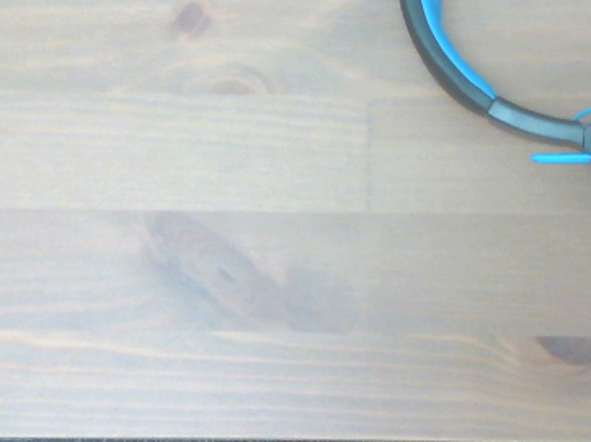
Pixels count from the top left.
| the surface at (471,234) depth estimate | 37.8 cm |
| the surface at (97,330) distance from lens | 38.8 cm |
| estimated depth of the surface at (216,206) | 38.7 cm |
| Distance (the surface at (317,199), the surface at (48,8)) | 12.9 cm |
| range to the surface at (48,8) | 39.3 cm |
